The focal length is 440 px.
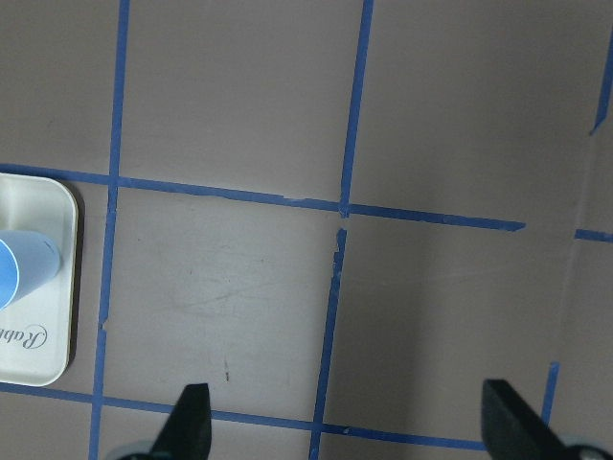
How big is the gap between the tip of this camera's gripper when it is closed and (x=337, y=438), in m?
0.37

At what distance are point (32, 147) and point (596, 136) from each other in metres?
0.58

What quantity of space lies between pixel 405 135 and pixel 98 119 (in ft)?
1.03

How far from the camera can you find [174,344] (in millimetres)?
479

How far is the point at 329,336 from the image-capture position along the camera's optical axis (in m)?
0.47

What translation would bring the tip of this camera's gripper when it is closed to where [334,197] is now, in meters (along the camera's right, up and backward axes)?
(0.014, 0.092, -0.297)

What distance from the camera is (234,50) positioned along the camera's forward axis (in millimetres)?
445

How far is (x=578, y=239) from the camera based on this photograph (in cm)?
45.6

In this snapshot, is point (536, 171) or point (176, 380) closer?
point (536, 171)

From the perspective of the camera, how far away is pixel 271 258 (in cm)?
46.6

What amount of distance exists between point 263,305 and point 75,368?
8.65 inches

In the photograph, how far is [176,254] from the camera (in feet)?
1.54

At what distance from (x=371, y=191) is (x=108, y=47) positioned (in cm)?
30.2

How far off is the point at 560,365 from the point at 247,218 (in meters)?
0.37

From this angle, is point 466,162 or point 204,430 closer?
point 204,430

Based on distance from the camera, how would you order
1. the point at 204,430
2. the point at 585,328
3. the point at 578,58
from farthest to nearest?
1. the point at 585,328
2. the point at 578,58
3. the point at 204,430

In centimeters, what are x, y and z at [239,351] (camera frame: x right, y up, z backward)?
(-7.4, -12.8, -47.8)

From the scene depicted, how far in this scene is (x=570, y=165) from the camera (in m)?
0.45

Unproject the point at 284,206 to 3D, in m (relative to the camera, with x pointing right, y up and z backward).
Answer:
(-0.025, 0.026, -0.460)

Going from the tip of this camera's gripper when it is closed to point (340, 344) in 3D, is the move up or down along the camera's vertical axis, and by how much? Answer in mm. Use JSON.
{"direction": "down", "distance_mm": 63}

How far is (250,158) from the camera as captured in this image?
45.6 centimetres

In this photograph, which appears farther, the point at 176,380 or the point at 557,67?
the point at 176,380

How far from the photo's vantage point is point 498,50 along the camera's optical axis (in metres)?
0.44

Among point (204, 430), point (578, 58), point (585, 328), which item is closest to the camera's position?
point (204, 430)

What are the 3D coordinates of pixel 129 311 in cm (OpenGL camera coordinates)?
(-19.2, -8.6, -47.6)

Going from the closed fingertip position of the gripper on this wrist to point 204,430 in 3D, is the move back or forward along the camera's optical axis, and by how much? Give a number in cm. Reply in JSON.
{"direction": "back", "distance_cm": 2.1}

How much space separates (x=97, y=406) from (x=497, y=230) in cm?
47.0
